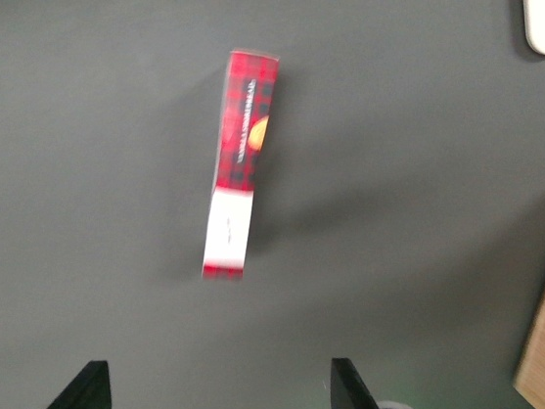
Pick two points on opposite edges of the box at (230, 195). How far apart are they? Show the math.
Actual span ≈ 20.8 cm
Edges: (216, 276), (255, 54)
Apparent span = √((255 − 216)² + (276 − 54)²) = 225 px
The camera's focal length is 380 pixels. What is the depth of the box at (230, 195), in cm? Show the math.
Distance = focal length × actual span ÷ apparent span = 380 × 20.8 ÷ 225 = 35.1 cm
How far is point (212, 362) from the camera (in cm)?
54.3
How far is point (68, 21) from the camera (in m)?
0.38
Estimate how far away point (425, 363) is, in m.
0.57
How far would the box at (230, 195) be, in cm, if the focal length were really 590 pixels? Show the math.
Distance = focal length × actual span ÷ apparent span = 590 × 20.8 ÷ 225 = 54.5 cm
